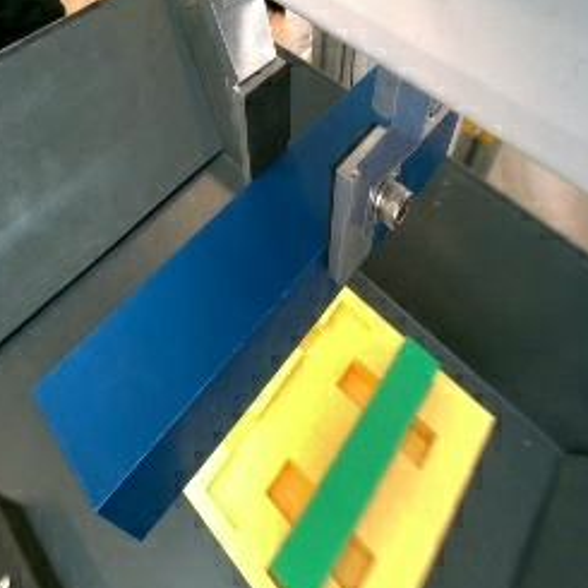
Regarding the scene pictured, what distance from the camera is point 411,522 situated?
316 mm

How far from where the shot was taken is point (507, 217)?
1.120ft

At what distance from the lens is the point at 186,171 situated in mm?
553

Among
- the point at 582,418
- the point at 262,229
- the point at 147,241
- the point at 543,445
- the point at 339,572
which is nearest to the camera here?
the point at 262,229

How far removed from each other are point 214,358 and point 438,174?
1.069ft

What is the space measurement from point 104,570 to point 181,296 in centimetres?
32.4

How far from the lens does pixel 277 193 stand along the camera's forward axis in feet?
0.463

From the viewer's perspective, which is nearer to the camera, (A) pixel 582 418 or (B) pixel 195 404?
(B) pixel 195 404

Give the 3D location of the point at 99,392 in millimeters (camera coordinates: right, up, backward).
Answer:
(-55, -21, -104)

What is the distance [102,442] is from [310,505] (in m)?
0.228

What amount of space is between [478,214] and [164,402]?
1.116 feet

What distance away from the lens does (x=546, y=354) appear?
36.7cm

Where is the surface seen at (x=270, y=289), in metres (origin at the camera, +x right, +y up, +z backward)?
(-0.008, 0.001, -0.121)

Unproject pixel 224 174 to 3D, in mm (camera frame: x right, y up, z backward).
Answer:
(-106, 137, -568)

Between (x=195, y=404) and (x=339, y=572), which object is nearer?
(x=195, y=404)

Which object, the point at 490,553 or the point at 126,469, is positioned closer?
the point at 126,469

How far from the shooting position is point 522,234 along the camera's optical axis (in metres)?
0.338

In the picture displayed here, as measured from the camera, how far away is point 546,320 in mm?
353

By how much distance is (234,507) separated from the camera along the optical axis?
1.058ft

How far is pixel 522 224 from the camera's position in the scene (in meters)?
0.335

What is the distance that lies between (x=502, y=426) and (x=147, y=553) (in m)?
0.379

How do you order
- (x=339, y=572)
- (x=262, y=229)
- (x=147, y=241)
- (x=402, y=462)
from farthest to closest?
(x=147, y=241), (x=402, y=462), (x=339, y=572), (x=262, y=229)

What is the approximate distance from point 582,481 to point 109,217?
1.911ft
